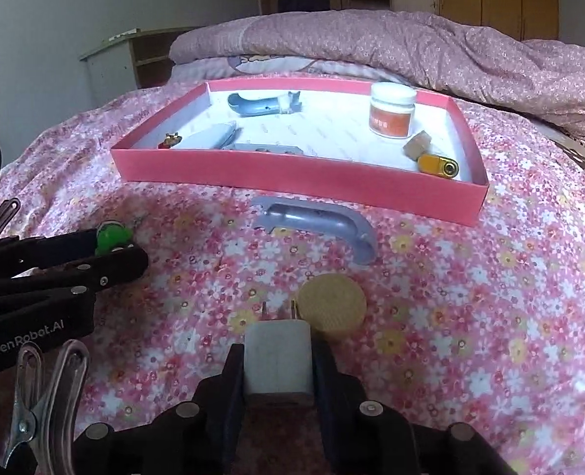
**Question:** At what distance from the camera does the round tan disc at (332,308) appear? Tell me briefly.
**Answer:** I'd say 12.8 cm.

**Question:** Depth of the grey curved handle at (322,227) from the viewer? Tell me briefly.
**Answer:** I'd say 17.2 cm.

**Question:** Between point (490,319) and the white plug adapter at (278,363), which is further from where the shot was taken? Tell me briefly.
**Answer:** Farther: point (490,319)

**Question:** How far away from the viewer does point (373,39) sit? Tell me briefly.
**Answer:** Approximately 64.0 cm.

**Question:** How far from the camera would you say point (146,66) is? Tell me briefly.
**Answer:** 123.3 cm.

